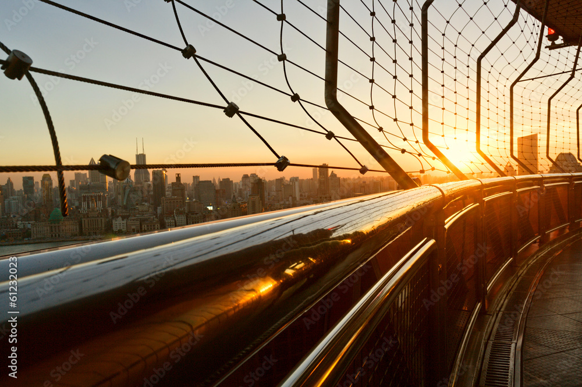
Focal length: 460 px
Q: Depth of the railing post at [483, 259] from the viewer?
A: 12.8 ft.
Q: How long is the railing post at [483, 259], as best you can tell?
A: 3.6 ft.
